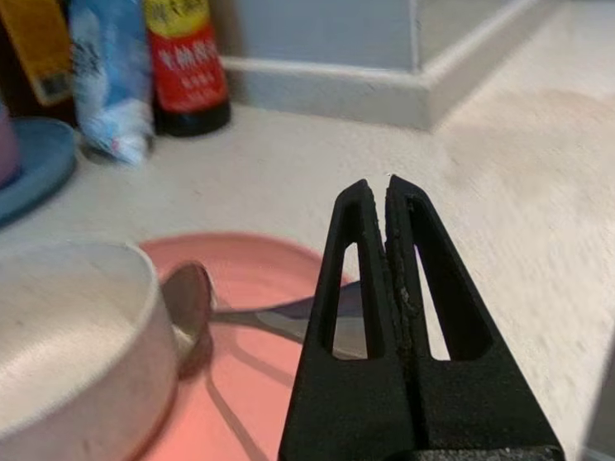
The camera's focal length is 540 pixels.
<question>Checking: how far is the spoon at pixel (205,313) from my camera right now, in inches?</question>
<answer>10.7 in</answer>
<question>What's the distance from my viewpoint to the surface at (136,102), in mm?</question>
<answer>463 mm</answer>
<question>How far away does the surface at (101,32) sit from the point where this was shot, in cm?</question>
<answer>44.3 cm</answer>
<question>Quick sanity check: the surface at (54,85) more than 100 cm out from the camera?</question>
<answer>no</answer>
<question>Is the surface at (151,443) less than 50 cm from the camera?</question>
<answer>yes</answer>
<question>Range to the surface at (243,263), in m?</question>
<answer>0.301 m</answer>
